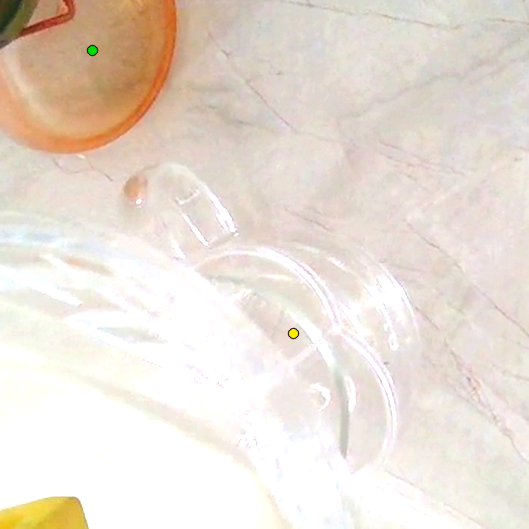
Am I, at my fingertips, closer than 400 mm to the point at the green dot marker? yes
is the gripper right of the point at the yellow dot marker yes
